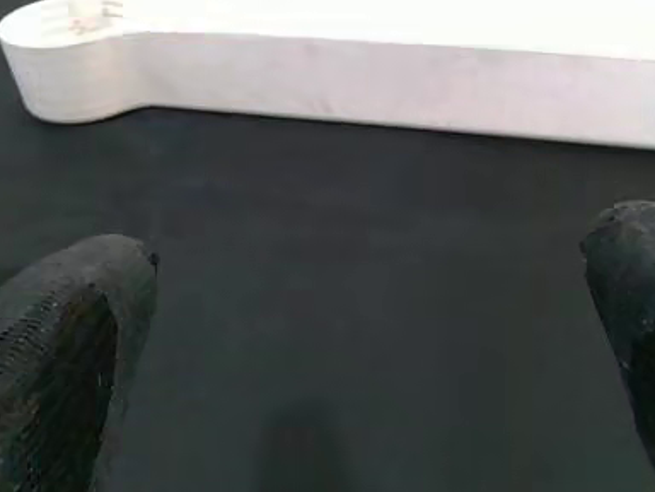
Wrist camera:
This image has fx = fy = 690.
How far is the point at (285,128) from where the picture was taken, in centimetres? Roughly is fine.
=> About 25 cm
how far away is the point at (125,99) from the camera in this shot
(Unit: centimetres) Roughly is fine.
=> About 26 cm
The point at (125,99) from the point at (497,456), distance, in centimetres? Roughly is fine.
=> About 19 cm
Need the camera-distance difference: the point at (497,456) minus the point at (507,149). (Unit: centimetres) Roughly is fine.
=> About -8 cm
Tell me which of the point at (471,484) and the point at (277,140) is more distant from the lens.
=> The point at (277,140)
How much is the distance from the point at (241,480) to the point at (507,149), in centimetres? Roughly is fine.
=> About 14 cm
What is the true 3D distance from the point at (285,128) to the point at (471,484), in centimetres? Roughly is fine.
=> About 15 cm
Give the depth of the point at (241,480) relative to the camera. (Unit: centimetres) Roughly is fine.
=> About 15 cm
